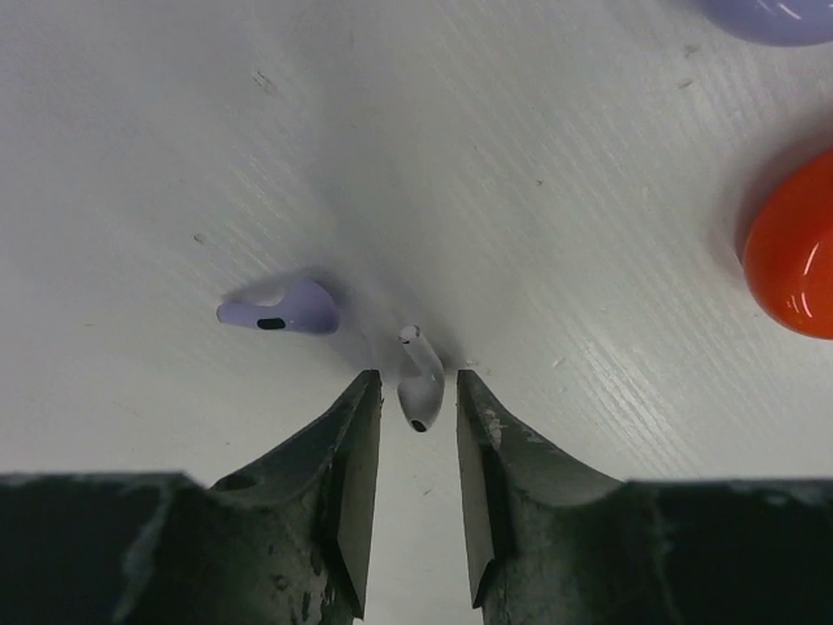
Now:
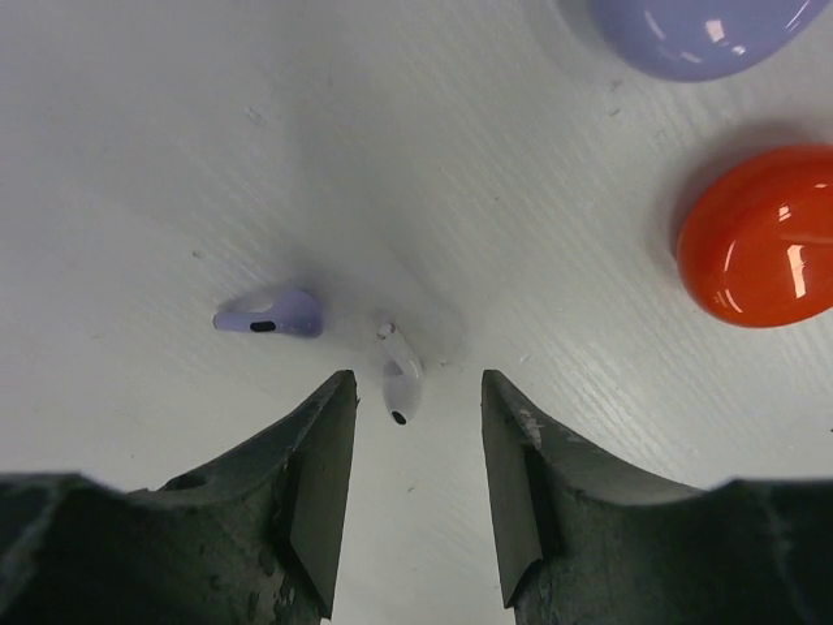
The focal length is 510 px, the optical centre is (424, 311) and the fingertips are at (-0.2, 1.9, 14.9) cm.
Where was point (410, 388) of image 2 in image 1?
[430, 390]
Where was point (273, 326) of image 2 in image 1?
[283, 323]
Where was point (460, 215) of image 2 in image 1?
[496, 202]
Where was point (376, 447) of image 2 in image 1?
[394, 449]
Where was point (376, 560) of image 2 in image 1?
[390, 561]
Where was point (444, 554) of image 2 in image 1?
[459, 556]
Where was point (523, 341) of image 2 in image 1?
[559, 343]
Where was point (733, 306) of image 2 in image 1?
[806, 311]
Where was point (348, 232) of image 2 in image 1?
[367, 219]
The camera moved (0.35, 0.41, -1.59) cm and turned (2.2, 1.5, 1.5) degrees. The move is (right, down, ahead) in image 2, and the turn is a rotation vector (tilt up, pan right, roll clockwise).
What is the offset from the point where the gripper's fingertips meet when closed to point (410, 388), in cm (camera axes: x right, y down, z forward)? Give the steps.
In image 1: (430, 390)
Lens distortion: small
Without the rotation = (430, 390) rotated by (-2.2, -1.5, -1.5) degrees = (419, 410)
Shift in y = 410 - 388 = 22 px
Pixels from centre = 410 - 311 = 99 px
Depth = (focal length * move down - pixels from centre * move ahead) / shift = (510 * 0.41 - 99 * (-1.59)) / 22 = (209.1 - (-157.41)) / 22 = 366.51 / 22 = 16.7 cm
Right of the camera = (x - centre x) * depth / focal length = (410 - 424) * 16.7 / 510 = -0.5 cm
Down from the camera = (y - centre y) * depth / focal length = (388 - 311) * 16.7 / 510 = 2.5 cm
Offset = (right, down, depth) - fingertips = (-0.5, 2.5, 16.7) - (-0.2, 1.9, 14.9) = (-0.3, 0.6, 1.8) cm
Between the fingers? maybe
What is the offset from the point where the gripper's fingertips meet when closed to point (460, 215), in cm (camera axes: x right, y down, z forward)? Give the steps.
In image 1: (496, 202)
Lens distortion: small
Without the rotation = (496, 202) rotated by (-2.2, -1.5, -1.5) degrees = (479, 221)
Shift in x = 479 - 460 = 19 px
Pixels from centre = 479 - 424 = 55 px
Depth = (focal length * move right - pixels from centre * move ahead) / shift = (510 * 0.35 - 55 * (-1.59)) / 19 = (178.5 - (-87.45)) / 19 = 265.95 / 19 = 14.0 cm
Right of the camera = (x - centre x) * depth / focal length = (460 - 424) * 14.0 / 510 = 1.0 cm
Down from the camera = (y - centre y) * depth / focal length = (215 - 311) * 14.0 / 510 = -2.6 cm
Offset = (right, down, depth) - fingertips = (1.0, -2.6, 14.0) - (-0.2, 1.9, 14.9) = (1.2, -4.5, -0.9) cm
Between the fingers? no
